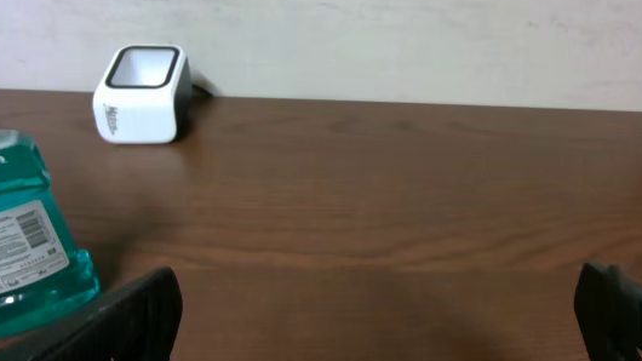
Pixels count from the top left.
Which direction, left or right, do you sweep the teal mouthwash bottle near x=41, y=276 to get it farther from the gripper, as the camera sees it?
Left

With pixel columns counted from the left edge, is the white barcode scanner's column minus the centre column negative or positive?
Negative

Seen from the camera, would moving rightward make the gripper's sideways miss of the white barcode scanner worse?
Yes

